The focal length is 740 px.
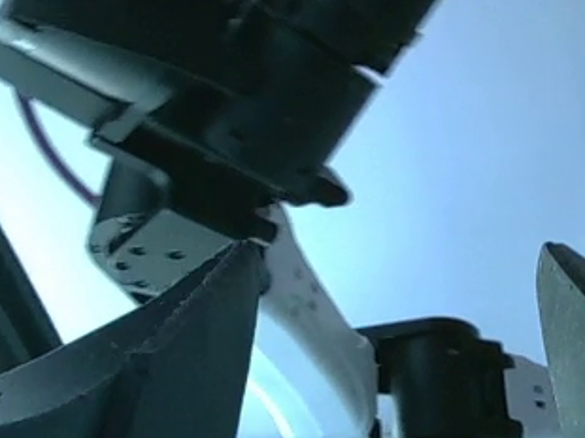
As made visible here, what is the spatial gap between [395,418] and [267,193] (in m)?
0.229

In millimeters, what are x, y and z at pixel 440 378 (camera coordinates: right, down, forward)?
(92, 99, 460)

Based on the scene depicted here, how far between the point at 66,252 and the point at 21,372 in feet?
3.125

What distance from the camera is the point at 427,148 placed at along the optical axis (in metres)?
0.805

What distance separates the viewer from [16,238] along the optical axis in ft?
3.345

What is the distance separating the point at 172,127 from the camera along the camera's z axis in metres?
0.258

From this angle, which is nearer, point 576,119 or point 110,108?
point 110,108

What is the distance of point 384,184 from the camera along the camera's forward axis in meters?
0.842

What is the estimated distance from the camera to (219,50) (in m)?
0.242

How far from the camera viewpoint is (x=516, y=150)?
30.78 inches

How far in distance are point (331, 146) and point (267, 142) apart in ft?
0.080

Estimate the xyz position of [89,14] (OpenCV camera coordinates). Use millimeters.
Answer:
(-60, -61, 227)

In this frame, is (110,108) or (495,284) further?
(495,284)

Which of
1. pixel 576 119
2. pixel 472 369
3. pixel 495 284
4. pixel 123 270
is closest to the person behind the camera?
pixel 123 270

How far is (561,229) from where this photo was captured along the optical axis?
82.2cm

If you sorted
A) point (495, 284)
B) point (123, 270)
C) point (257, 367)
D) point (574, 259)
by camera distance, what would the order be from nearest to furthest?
1. point (574, 259)
2. point (123, 270)
3. point (257, 367)
4. point (495, 284)

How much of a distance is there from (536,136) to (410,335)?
1.228 feet

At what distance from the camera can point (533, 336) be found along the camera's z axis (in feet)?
3.014

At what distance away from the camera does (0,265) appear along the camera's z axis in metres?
2.724

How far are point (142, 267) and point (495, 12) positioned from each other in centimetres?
53.1

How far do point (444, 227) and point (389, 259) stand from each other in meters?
0.083

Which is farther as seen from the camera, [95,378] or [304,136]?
[304,136]

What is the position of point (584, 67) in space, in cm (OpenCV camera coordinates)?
(29.7, -15.4, 71.3)
